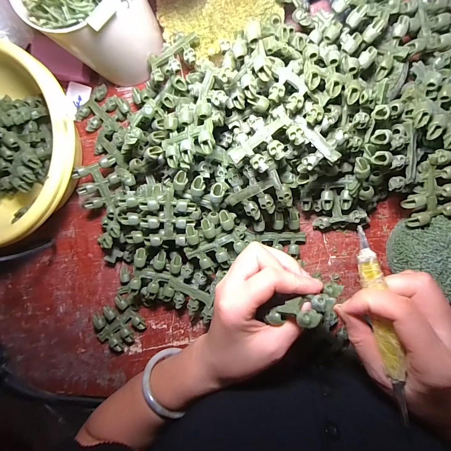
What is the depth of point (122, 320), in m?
0.345
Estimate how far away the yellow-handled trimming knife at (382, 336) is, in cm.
20.9
